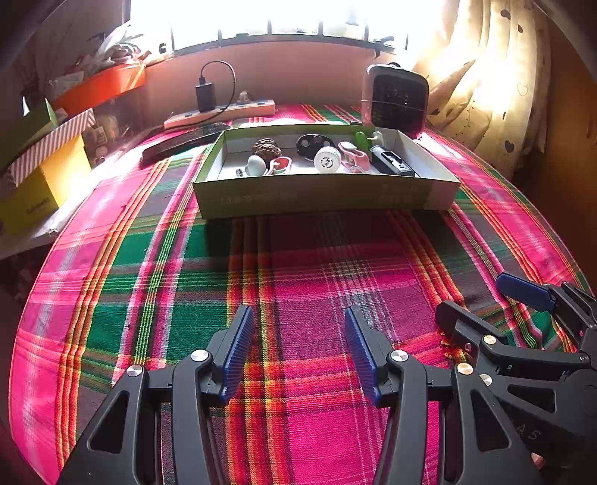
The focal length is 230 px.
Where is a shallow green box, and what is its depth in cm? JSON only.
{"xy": [321, 194], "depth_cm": 17.0}
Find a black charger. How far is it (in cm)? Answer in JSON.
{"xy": [206, 96], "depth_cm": 38.6}
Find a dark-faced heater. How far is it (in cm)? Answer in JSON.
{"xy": [397, 97], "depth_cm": 28.6}
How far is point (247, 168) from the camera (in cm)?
20.7
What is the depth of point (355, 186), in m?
0.169
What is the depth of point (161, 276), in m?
0.143
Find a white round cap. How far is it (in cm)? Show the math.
Position in the image: (327, 159)
Edges: (313, 159), (341, 159)
Apparent span = 341 - 313 = 28 px
Actual span ≈ 2.8 cm
Distance = focal length · actual span / apparent span = 230 · 2.8 / 28 = 23.0 cm
